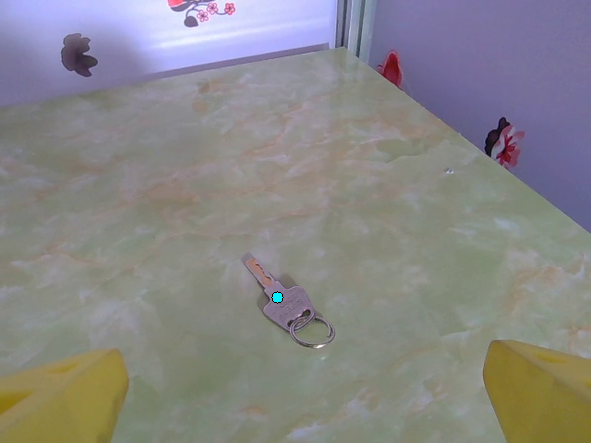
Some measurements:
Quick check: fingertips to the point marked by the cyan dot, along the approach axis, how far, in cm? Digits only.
8.7

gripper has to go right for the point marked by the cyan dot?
nope

